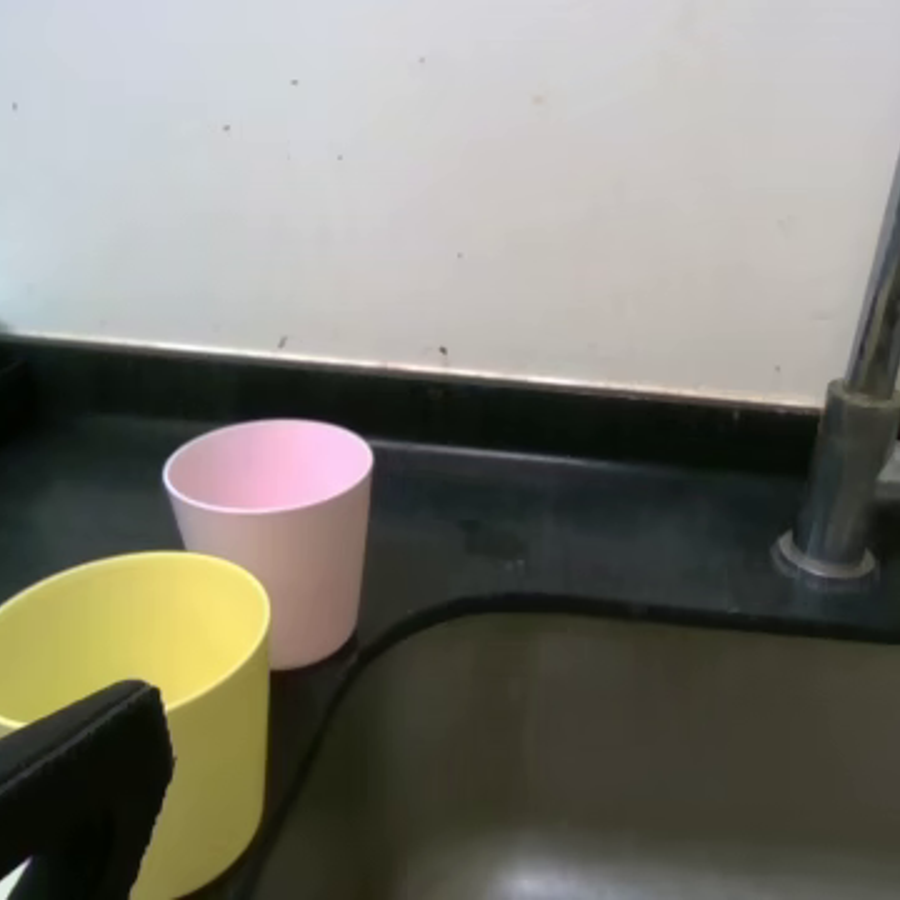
> Subtracting the camera distance of the yellow cup at (218,746) from that of the faucet at (896,326), is the result negative or positive?
positive
> Would the left-right distance between the faucet at (896,326) and the pink cup at (271,541) start shrinking if the faucet at (896,326) rolled toward the left of the picture?
yes
> If the faucet at (896,326) and the yellow cup at (218,746) were packed in a box in reverse order from how the photo shows them, which side would the faucet at (896,326) be on, left or right?
left
> To get the pink cup at (271,541) closer to the gripper, should someone slide it right or left in the camera image?
right
> A gripper starting at the camera moves straight at a fixed speed. Which of the faucet at (896,326) or the yellow cup at (218,746) takes more time to reach?
the faucet
